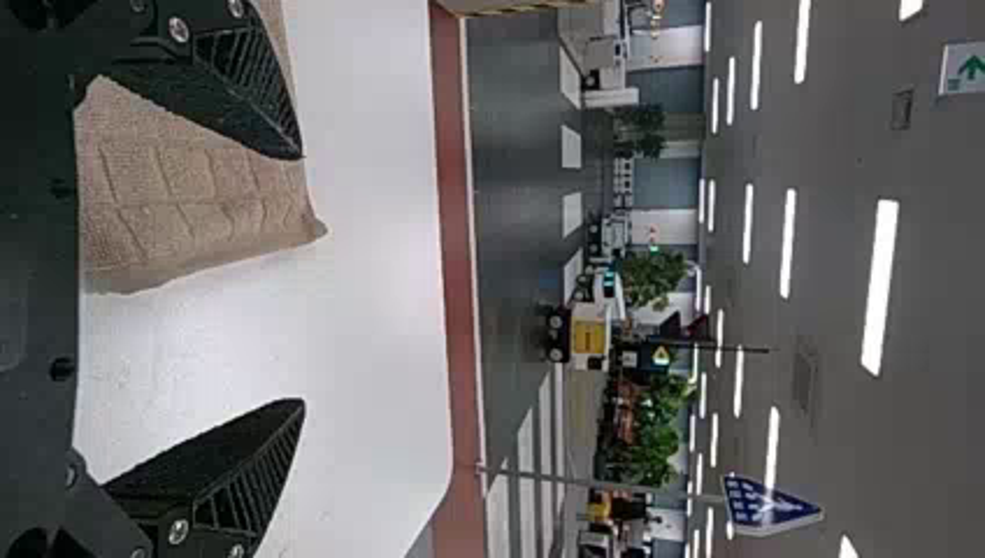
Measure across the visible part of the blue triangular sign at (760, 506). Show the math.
Real size ≈ 53.7 cm
Endpoints: (728, 506), (821, 506)
Size in pixels = 821 − 728 = 93 px
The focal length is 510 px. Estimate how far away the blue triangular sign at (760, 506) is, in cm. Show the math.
Depth = focal length × real size / size in pixels = 510 × 53.7 / 93 = 294.5 cm
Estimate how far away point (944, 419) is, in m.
2.839
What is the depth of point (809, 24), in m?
5.237
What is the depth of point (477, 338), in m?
3.500
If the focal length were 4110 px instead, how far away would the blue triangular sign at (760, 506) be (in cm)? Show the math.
Depth = focal length × real size / size in pixels = 4110 × 53.7 / 93 = 2373.2 cm
